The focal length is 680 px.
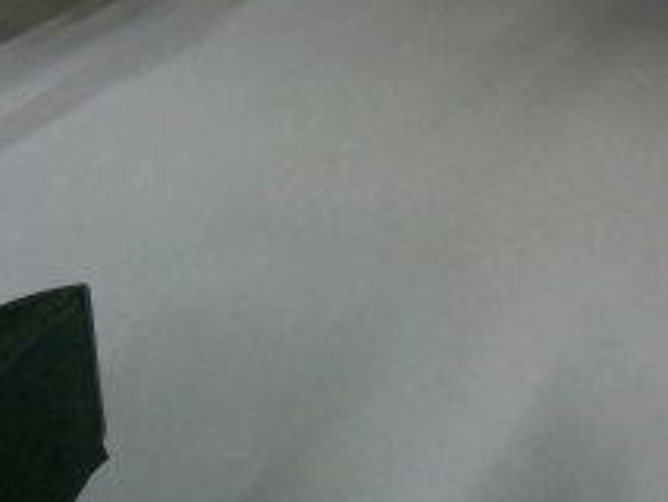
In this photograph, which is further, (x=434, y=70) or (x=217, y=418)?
(x=434, y=70)

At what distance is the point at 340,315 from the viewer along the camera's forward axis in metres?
0.15

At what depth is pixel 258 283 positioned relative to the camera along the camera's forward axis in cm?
15.9

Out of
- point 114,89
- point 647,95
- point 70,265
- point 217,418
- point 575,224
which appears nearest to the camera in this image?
point 217,418

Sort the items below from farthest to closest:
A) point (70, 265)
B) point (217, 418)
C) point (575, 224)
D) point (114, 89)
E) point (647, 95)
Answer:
point (647, 95) → point (114, 89) → point (575, 224) → point (70, 265) → point (217, 418)

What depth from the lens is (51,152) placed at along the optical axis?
182 mm

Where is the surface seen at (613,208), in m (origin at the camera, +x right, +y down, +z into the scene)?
(0.077, -0.012, 0.185)

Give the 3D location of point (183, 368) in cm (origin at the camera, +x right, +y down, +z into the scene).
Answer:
(-3.1, 2.5, 14.3)

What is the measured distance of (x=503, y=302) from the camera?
161mm

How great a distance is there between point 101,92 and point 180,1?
0.05 m

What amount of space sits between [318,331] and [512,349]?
44 millimetres

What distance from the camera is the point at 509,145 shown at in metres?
0.20

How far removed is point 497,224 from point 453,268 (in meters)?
0.02

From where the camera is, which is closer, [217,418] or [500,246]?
[217,418]

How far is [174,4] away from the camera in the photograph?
23.0 cm

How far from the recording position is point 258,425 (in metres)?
0.14

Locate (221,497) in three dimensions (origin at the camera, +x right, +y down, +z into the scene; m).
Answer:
(-0.021, 0.046, 0.126)

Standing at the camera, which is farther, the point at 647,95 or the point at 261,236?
the point at 647,95

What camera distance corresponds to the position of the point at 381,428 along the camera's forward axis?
0.14 m

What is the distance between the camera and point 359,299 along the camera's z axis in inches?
6.24

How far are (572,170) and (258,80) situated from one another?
0.315 feet

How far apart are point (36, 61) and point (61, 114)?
0.03 m

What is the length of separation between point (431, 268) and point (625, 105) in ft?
0.33
